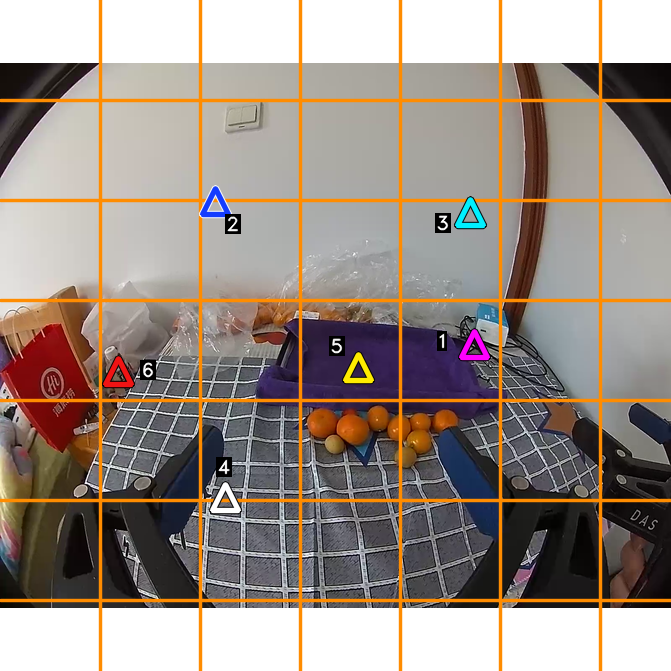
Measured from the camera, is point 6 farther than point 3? Nope
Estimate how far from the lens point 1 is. 21.6 inches
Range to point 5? 18.0 inches
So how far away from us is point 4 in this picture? 9.5 inches
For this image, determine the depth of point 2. 19.8 inches
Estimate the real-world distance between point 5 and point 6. 20.3 inches
